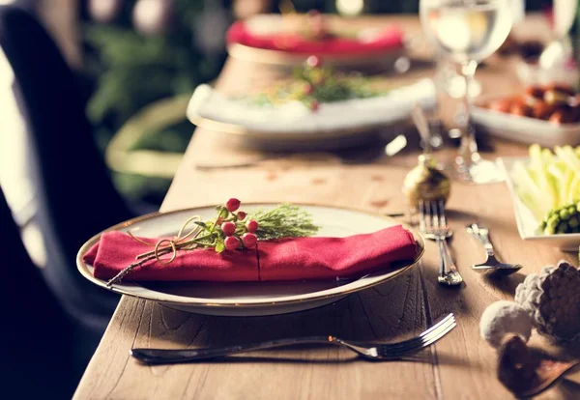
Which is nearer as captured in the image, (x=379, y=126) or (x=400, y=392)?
(x=400, y=392)

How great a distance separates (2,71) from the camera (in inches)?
64.1

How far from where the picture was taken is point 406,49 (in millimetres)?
2135

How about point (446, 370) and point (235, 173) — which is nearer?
point (446, 370)

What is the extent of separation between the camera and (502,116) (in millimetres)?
1394

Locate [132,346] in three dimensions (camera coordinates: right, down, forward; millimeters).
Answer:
(-145, 136, 738)

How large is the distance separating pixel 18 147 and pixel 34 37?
44 cm

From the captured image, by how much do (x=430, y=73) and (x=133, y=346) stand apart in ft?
4.46

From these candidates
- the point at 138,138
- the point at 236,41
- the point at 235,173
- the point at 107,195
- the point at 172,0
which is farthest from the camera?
the point at 138,138

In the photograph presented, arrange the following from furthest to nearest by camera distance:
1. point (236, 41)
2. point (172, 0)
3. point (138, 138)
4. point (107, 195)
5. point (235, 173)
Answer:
point (138, 138)
point (172, 0)
point (236, 41)
point (107, 195)
point (235, 173)

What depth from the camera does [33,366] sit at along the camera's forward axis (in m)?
1.29

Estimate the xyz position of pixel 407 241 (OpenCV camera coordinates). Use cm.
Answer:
(12, 4, 80)

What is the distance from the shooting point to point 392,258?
80cm

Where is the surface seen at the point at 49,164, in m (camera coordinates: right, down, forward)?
(-0.47, -0.07, 1.55)

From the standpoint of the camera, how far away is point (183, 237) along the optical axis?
2.96 feet

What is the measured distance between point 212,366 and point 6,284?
2.29ft

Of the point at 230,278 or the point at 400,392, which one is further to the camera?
the point at 230,278

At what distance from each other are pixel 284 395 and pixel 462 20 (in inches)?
31.4

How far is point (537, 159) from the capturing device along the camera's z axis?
109 cm

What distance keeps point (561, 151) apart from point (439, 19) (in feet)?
1.14

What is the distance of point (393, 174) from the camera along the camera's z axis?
4.13 feet

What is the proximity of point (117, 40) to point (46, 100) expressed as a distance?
1.99 metres

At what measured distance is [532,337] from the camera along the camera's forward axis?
74cm
